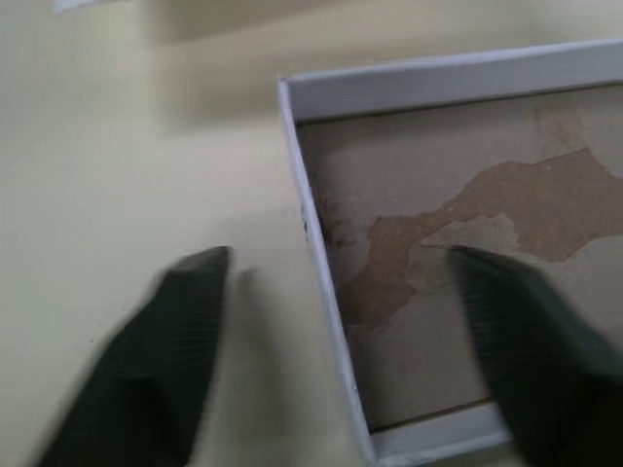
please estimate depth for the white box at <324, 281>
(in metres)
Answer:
0.089
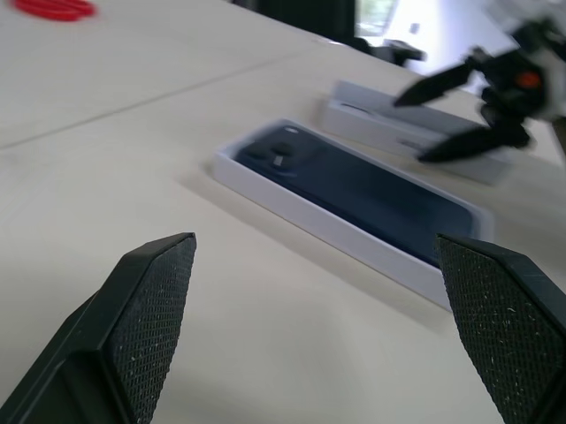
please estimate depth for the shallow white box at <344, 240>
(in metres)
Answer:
0.200
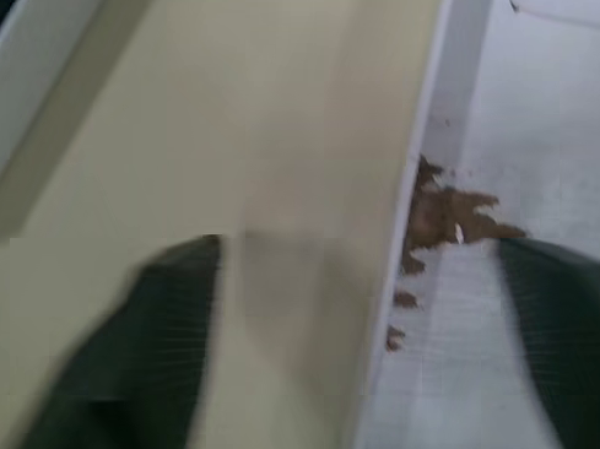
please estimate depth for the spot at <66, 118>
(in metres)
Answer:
0.118
